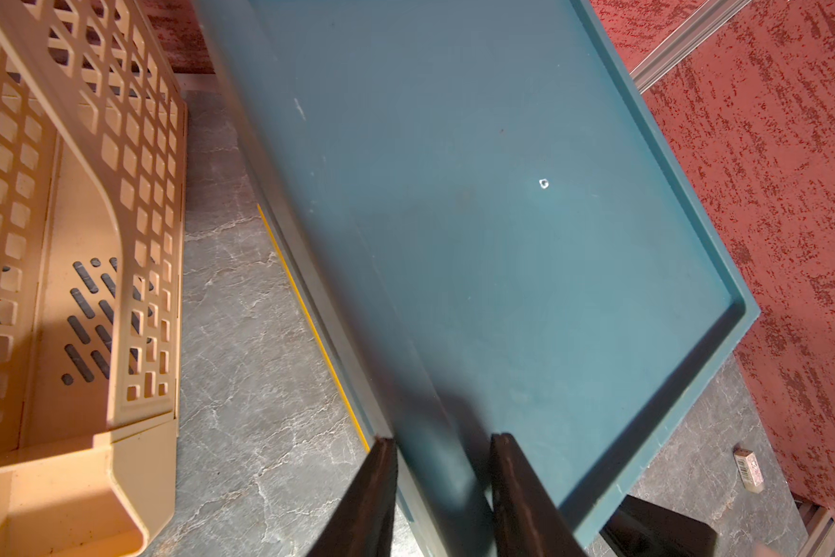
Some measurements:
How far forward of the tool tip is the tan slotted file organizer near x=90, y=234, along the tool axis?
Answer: The approach-axis offset between the TCP and the tan slotted file organizer is 17.0 centimeters.
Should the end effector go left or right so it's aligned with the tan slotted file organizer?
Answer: For alignment with the tan slotted file organizer, the direction of travel is left.
